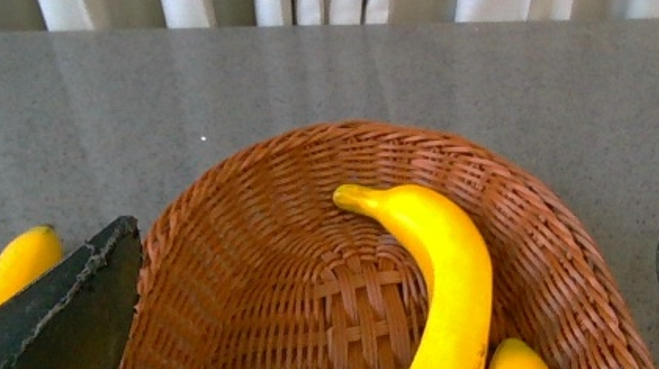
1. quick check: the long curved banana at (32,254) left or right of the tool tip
left
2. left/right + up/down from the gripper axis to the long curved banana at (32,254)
left 19.1 centimeters, then down 18.8 centimeters
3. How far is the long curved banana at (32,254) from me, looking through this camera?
roughly 35.8 centimeters
